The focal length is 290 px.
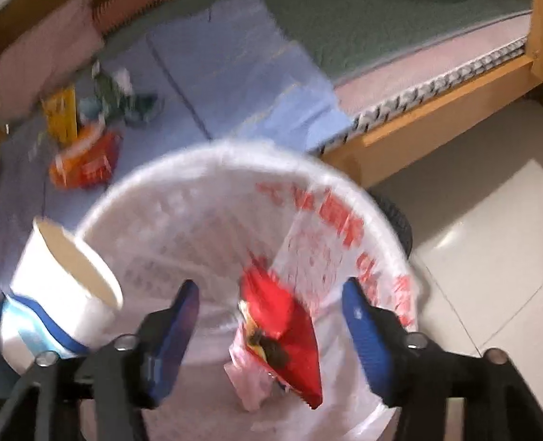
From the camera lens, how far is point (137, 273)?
283 mm

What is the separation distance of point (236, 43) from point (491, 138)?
28.16 inches

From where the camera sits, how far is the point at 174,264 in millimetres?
314

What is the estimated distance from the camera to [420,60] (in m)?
0.34

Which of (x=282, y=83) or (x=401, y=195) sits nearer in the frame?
(x=282, y=83)

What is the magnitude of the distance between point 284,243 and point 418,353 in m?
0.24

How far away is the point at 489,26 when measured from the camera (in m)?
0.34

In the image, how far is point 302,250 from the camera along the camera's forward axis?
29.7 cm

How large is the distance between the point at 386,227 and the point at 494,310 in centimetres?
51.2

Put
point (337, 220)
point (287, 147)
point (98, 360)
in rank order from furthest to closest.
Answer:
point (287, 147) > point (337, 220) > point (98, 360)

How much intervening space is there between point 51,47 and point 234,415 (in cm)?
125.2

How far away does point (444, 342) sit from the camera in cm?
47.2

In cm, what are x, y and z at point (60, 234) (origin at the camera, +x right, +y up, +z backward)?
(-11.8, -0.9, -13.3)

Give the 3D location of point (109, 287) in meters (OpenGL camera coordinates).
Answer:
(-0.081, -0.034, -0.128)

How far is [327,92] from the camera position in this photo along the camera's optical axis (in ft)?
1.08

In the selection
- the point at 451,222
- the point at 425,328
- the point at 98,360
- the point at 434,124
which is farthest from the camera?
the point at 451,222

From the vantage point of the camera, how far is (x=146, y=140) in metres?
0.39

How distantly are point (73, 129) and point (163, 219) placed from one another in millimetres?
382

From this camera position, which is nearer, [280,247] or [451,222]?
[280,247]

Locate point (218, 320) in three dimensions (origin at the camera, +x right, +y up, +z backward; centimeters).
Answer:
(-7.0, -13.2, -36.7)

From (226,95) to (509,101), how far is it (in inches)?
20.84

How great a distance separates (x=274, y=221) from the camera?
0.29m

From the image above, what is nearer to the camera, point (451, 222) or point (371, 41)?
point (371, 41)
